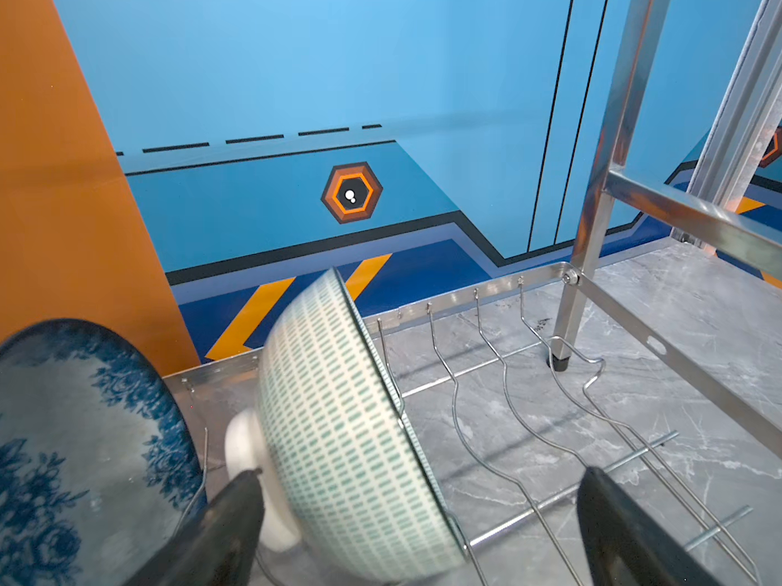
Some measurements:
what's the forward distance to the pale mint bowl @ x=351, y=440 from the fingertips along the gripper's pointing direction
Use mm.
9 millimeters

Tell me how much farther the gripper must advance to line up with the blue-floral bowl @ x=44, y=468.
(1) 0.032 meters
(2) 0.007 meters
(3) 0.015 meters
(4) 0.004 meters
1

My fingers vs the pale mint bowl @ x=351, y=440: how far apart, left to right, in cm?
left by 2.0 centimeters

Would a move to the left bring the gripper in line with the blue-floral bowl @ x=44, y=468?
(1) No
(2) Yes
2

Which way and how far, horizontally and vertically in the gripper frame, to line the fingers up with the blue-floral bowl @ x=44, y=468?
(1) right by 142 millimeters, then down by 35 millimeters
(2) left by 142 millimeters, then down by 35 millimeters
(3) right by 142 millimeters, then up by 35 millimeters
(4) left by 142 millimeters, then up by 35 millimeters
2

